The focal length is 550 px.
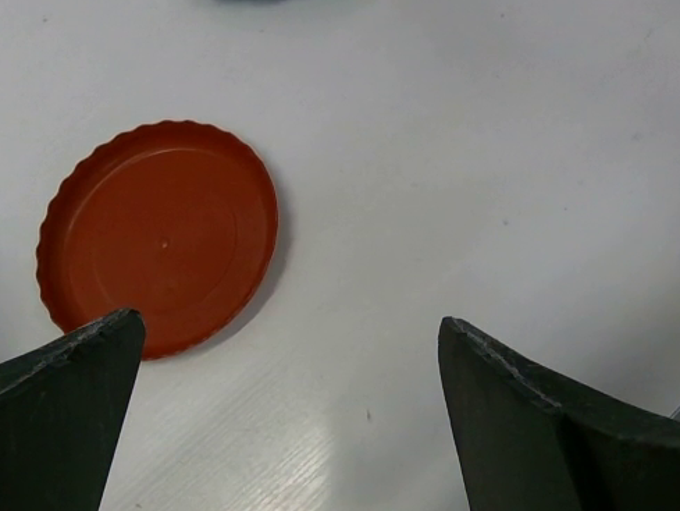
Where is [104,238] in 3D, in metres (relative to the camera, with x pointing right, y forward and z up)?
(-0.168, 0.380, 0.012)

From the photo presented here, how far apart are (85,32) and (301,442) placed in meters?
0.388

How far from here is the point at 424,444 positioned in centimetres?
30.8

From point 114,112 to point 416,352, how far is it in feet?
0.978

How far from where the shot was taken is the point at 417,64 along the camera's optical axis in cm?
39.9

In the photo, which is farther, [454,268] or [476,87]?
[476,87]

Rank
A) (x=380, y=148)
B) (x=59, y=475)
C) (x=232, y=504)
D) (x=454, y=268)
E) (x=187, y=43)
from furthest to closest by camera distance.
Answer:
(x=187, y=43) → (x=380, y=148) → (x=454, y=268) → (x=232, y=504) → (x=59, y=475)

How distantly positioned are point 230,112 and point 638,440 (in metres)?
0.385

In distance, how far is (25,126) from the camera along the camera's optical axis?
432mm

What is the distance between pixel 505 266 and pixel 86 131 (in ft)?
1.078

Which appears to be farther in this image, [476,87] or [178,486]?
[476,87]

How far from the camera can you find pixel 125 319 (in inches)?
5.42

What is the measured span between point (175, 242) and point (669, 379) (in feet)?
1.018

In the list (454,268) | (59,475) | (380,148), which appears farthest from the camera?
(380,148)

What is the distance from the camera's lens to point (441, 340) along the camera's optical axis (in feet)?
0.491

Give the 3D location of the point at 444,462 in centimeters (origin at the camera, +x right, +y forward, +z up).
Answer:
(5.8, 30.3, -11.5)

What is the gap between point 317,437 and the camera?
0.317m

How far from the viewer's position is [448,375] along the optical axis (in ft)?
0.455

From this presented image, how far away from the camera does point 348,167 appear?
377mm

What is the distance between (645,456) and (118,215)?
15.05 inches

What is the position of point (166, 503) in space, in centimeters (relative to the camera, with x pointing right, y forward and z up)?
(-10.3, 31.4, -14.7)

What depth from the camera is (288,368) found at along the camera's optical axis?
1.094ft
